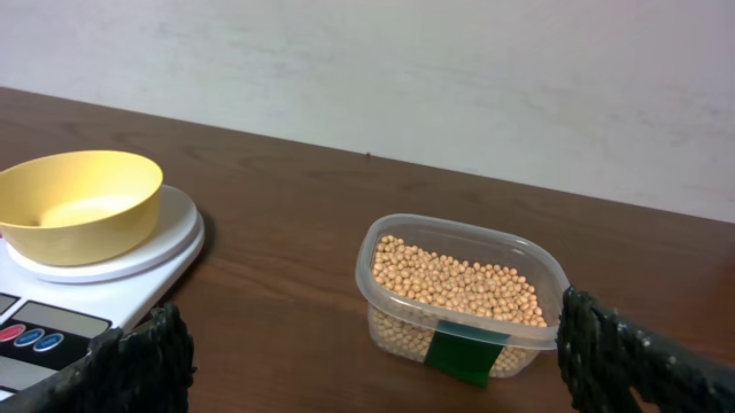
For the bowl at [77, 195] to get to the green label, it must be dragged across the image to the right.
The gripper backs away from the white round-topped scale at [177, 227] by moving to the right.
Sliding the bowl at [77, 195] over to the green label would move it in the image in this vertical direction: down.
